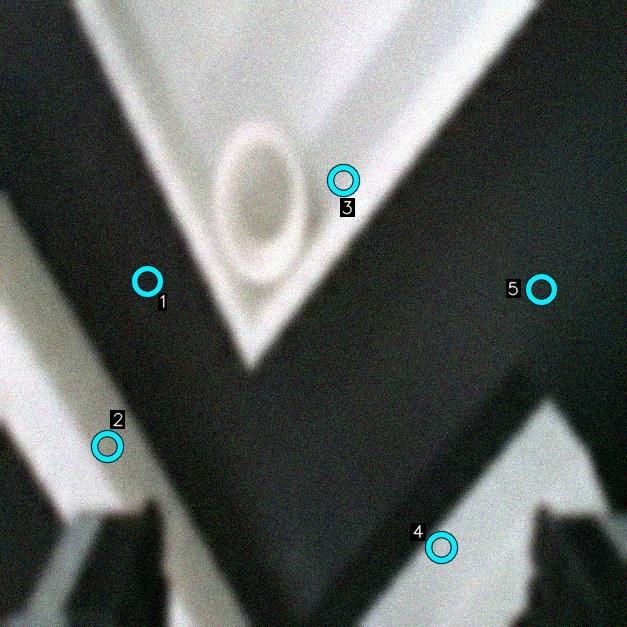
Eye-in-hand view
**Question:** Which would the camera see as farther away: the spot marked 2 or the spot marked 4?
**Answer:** spot marked 4

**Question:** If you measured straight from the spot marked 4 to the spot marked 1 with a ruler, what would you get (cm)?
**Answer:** 14.5

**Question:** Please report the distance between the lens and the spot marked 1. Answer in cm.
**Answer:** 18.6

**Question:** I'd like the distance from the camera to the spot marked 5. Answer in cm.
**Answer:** 19.4

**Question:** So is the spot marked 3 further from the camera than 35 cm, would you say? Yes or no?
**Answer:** no

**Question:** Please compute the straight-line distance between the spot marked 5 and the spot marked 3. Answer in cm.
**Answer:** 9.2

